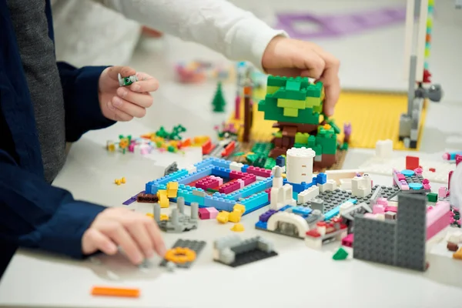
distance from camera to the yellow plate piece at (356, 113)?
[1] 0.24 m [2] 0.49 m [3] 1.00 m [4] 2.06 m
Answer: [4]
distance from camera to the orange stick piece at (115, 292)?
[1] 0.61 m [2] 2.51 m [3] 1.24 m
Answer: [3]
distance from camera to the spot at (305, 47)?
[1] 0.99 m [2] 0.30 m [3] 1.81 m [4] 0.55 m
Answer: [3]
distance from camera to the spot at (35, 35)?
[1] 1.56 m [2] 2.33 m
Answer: [1]
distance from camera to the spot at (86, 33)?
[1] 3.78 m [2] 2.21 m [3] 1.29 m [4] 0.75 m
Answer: [2]
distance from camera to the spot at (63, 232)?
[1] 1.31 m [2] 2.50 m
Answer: [1]
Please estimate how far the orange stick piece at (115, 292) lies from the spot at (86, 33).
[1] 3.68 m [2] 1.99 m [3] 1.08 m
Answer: [3]
